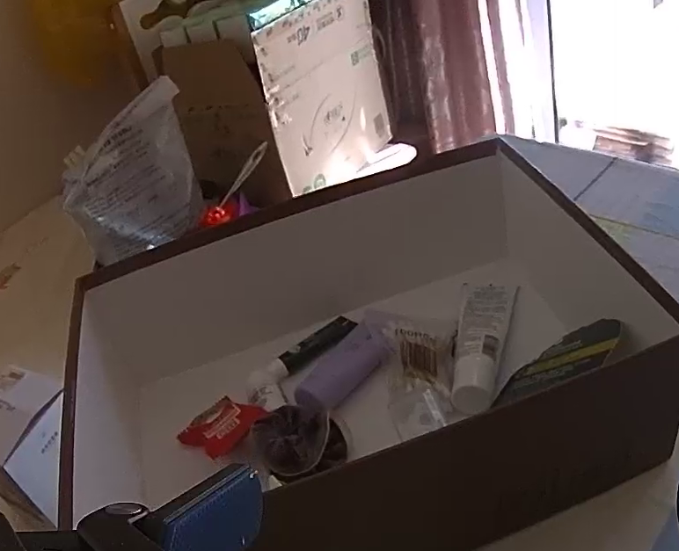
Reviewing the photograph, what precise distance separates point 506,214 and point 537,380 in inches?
6.80

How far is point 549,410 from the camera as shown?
296mm

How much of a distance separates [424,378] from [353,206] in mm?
141

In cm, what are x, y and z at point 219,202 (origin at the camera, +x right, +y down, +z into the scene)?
(-23.3, -14.0, 125.2)

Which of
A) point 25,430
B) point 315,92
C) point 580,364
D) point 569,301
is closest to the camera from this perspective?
point 580,364

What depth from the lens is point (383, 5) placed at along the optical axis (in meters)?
1.63

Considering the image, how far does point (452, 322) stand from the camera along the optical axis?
1.653ft

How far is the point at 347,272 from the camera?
0.53 meters

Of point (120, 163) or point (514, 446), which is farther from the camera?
point (120, 163)

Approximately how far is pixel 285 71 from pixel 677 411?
3.305 ft

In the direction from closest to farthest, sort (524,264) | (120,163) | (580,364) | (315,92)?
(580,364)
(524,264)
(120,163)
(315,92)

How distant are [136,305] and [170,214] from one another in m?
0.74

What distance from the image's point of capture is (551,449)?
1.036ft

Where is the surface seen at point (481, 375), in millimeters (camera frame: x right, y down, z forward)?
(93, 67, 426)

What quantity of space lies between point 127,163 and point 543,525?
39.62 inches

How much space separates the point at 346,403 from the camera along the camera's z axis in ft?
1.53

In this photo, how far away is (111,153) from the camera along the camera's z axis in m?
1.12

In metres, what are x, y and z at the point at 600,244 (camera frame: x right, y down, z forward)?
(0.159, -0.020, 0.381)

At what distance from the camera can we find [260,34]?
43.37 inches

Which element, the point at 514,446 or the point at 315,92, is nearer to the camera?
the point at 514,446

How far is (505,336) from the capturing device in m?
0.47

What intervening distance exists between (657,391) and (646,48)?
176.2cm

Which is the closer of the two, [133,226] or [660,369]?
[660,369]
